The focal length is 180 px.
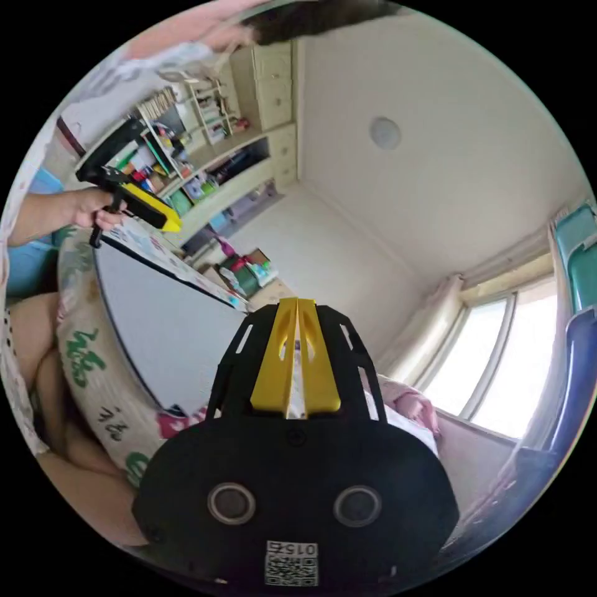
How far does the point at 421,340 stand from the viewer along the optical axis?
76.77 inches

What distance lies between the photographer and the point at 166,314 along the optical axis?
41.8 centimetres

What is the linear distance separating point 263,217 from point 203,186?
4.015ft

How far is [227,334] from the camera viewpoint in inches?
29.75

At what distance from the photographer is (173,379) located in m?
0.285

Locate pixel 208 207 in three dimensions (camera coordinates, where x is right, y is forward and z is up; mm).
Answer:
(-1367, 2292, 1465)

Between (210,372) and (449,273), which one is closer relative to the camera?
(210,372)

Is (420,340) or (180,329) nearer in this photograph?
(180,329)

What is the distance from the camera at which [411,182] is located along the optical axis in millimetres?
1673

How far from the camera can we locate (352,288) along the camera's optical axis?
2774 millimetres

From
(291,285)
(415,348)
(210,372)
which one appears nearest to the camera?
(210,372)

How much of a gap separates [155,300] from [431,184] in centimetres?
269.5

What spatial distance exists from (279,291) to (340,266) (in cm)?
108.7

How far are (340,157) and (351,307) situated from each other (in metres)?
2.422

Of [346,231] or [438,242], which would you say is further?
[346,231]

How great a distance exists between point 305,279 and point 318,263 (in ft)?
1.152

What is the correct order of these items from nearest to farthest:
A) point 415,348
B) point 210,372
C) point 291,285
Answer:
1. point 210,372
2. point 415,348
3. point 291,285

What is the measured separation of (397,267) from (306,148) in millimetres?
2718

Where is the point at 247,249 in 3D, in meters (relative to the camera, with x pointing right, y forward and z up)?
(-0.831, 2.815, 0.897)

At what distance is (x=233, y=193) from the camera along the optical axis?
2.438 meters

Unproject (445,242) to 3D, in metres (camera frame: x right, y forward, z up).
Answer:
(2.088, 1.882, 0.842)

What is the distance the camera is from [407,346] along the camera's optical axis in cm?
211.6

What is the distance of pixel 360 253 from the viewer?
2.918 m
